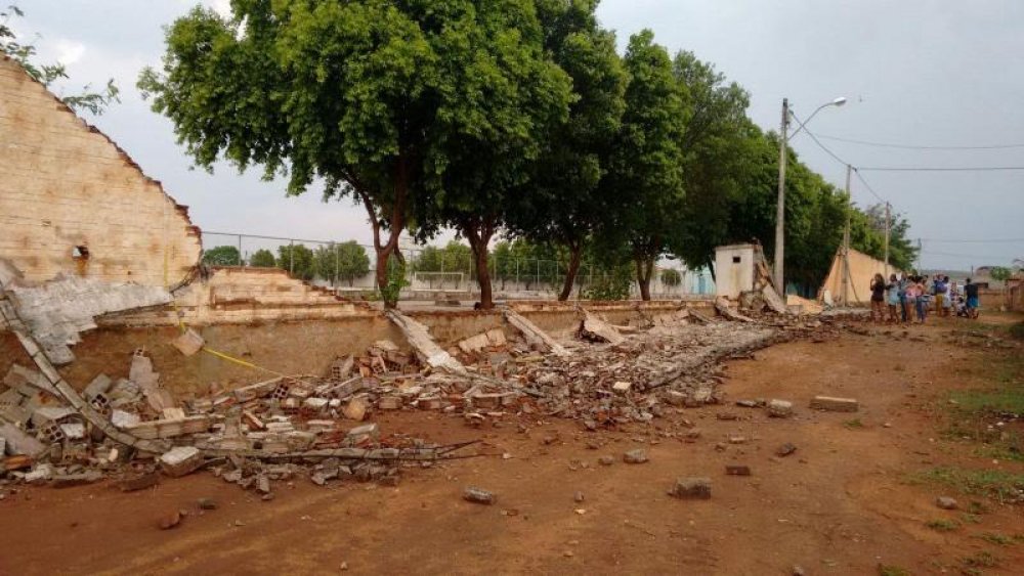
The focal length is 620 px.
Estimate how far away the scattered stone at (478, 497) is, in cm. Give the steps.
Opposite edges: (462, 493), (496, 499)
Physical span ≈ 29.7 cm
Apparent span = sqrt((496 - 462)^2 + (499 - 493)^2) = 35 px
Distance from the camera = focal length * physical span / apparent span = 620 * 29.7 / 35 = 526.1 cm
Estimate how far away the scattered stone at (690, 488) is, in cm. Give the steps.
Opposite edges: (669, 491), (712, 491)
Physical span ≈ 38.0 cm
Apparent span = 712 - 669 = 43 px
Distance from the camera = focal length * physical span / apparent span = 620 * 38.0 / 43 = 547.9 cm
